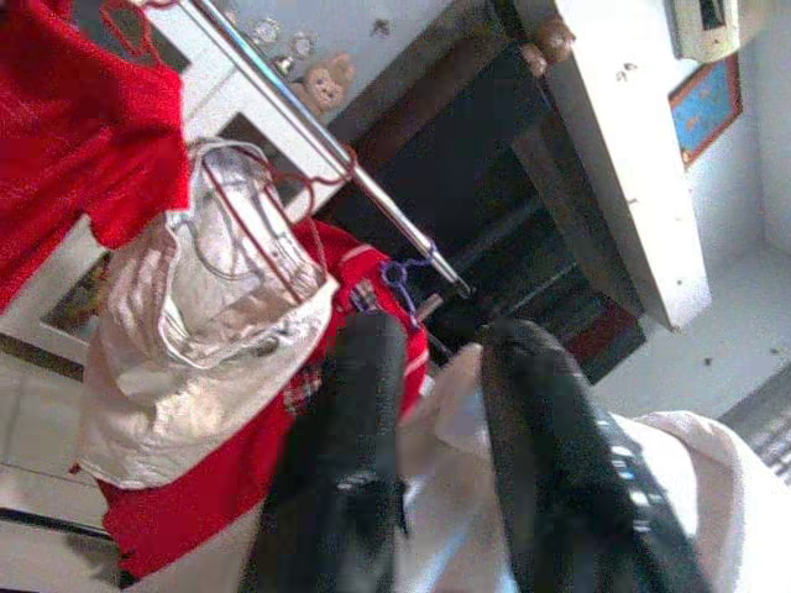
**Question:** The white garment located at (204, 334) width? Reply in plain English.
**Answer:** The real width of the white garment located at (204, 334) is roughly 290 millimetres.

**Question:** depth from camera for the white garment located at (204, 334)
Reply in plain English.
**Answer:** The white garment located at (204, 334) appears at a camera distance of 734 millimetres.

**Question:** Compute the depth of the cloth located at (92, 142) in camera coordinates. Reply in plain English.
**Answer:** Relative to the camera, the cloth located at (92, 142) sits at a depth of 518 millimetres.

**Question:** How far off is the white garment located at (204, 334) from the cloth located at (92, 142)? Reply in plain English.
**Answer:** Straight-line distance, the cloth located at (92, 142) to the white garment located at (204, 334): 308 millimetres.

